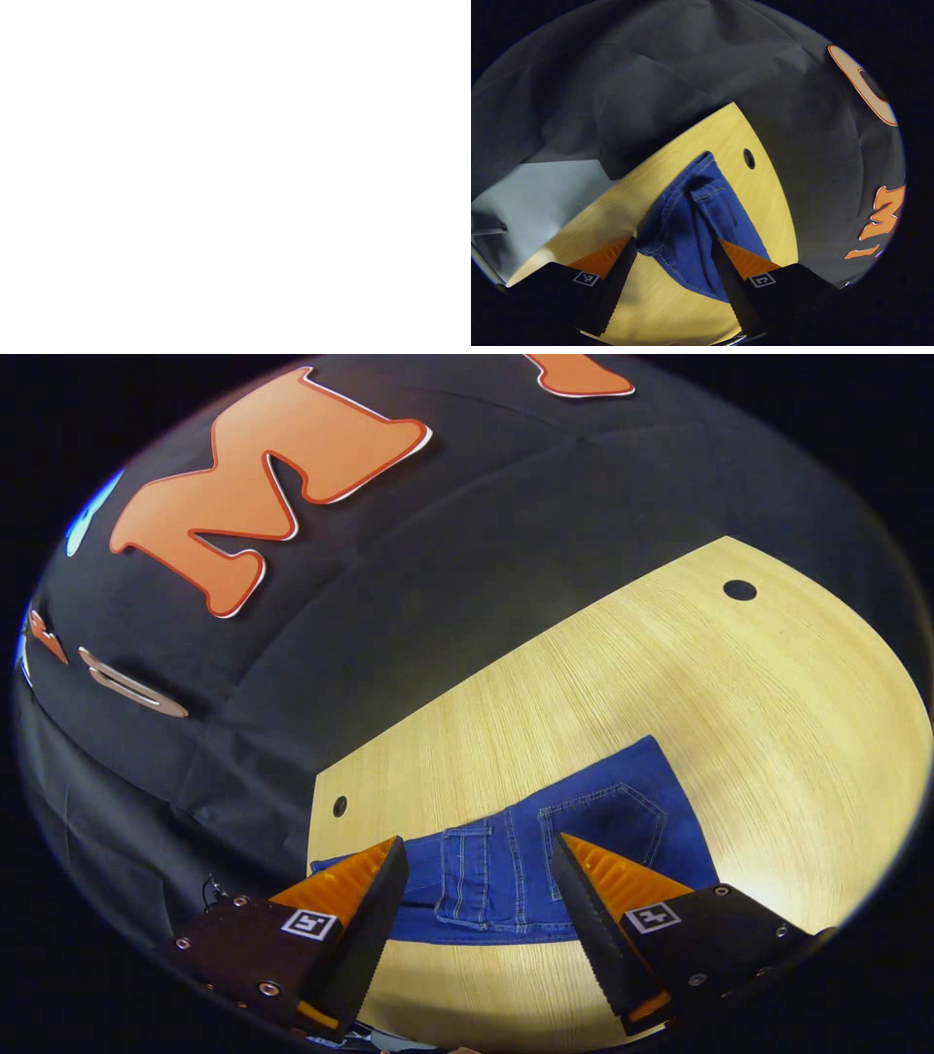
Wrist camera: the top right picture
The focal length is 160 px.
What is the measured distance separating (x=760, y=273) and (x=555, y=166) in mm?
1052

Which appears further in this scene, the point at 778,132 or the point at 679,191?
the point at 778,132

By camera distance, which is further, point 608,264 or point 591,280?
point 608,264

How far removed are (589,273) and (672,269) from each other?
0.13 meters

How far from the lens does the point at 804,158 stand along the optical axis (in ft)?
1.48

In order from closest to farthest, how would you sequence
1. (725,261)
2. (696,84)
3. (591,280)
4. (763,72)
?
(591,280) → (725,261) → (763,72) → (696,84)

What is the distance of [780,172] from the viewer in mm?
552

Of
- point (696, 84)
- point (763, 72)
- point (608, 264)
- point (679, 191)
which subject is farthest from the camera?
point (696, 84)

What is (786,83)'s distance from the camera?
0.33 meters

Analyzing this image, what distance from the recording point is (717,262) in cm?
12.7

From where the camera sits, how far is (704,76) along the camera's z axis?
443 millimetres

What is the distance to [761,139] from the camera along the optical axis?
20.40 inches

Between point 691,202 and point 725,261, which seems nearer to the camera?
point 725,261

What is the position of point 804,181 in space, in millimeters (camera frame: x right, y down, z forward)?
(402, 37, 502)

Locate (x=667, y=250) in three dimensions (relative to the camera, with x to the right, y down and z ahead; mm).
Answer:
(-39, 112, 167)

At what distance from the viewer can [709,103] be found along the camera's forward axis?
53.2 centimetres

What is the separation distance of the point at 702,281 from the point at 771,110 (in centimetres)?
52.5

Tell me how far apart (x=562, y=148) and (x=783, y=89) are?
1062 mm

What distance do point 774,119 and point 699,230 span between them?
1.453ft

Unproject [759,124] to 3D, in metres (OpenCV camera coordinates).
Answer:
(0.204, -0.187, 0.487)

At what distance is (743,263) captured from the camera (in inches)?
3.81

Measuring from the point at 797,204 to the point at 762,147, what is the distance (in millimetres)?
320

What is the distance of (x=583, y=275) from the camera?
5.1cm
